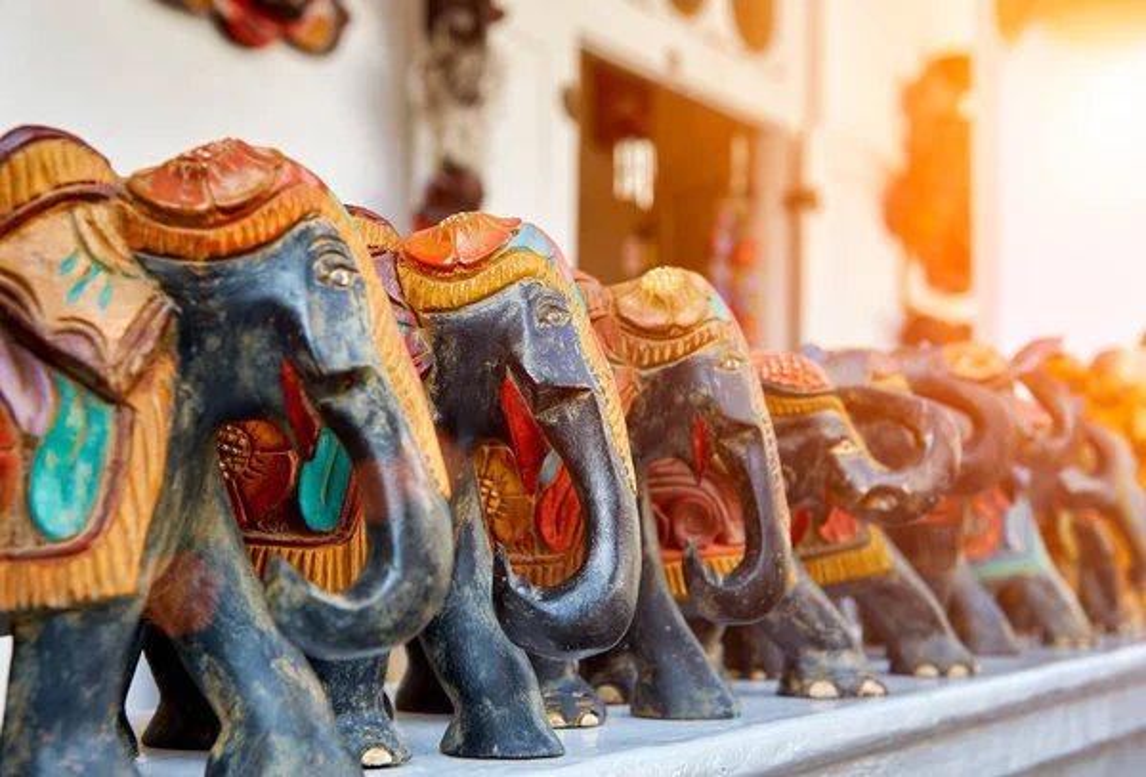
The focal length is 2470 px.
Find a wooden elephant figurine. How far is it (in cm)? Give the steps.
Location: (480, 398)
Edges: (484, 756), (499, 218)
Apparent size = √((499 − 484)² + (756 − 218)²) = 538 px
True size ≈ 20.0 cm
Depth = focal length × true size / apparent size = 2470 × 20.0 / 538 = 91.8 cm
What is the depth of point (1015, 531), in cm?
139.3
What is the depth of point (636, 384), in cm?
103.3
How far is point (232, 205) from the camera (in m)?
0.805
